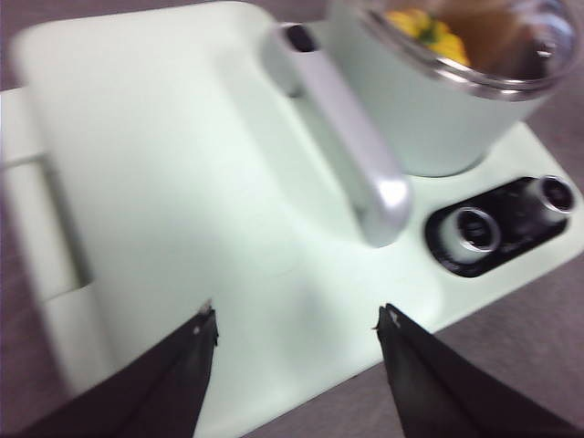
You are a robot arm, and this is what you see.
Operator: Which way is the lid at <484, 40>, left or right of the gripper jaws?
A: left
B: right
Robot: B
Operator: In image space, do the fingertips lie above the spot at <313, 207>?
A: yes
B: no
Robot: B
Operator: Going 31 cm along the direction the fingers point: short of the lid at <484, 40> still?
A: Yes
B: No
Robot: B
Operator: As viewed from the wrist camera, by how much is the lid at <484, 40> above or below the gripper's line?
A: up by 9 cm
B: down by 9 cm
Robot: A
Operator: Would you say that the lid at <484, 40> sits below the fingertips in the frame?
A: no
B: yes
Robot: A
